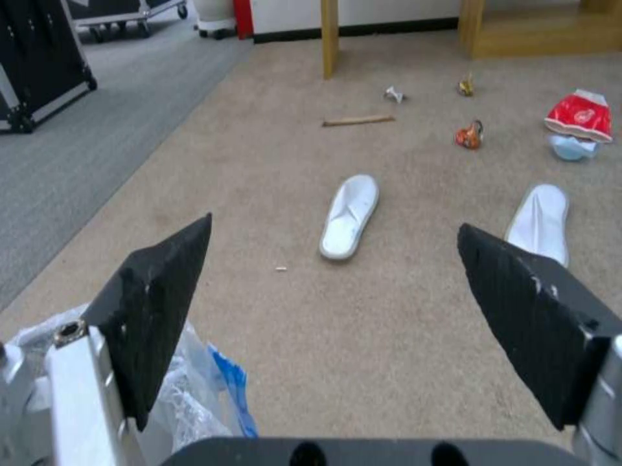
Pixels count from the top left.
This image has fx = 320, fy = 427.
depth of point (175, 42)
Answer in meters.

2.35

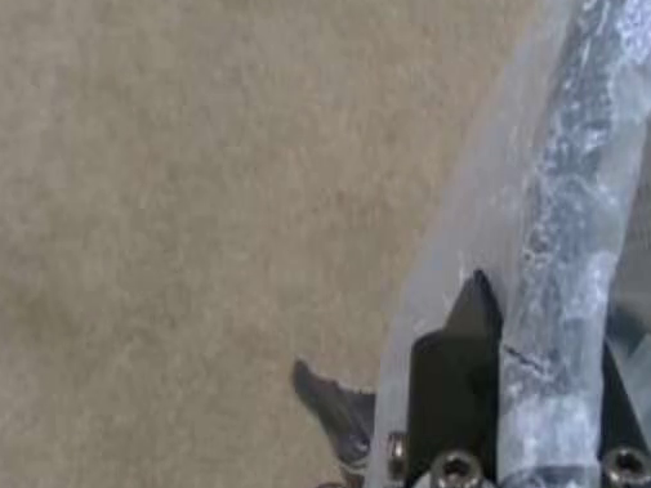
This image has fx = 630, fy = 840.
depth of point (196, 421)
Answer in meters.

0.44

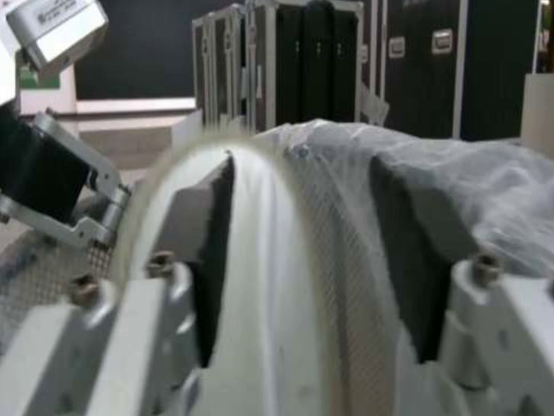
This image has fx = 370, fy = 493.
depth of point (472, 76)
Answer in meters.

2.31

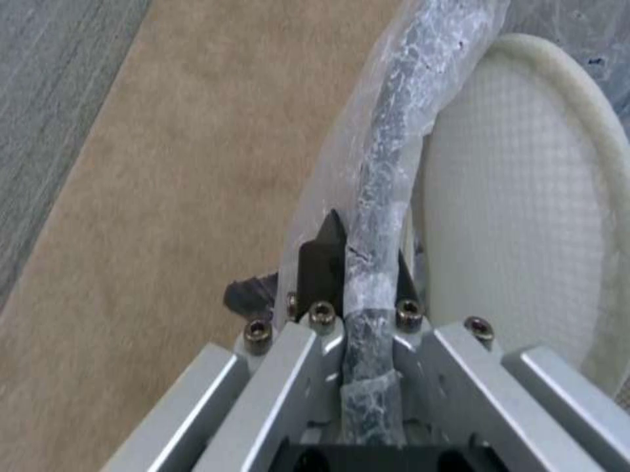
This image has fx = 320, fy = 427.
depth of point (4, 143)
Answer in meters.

0.51

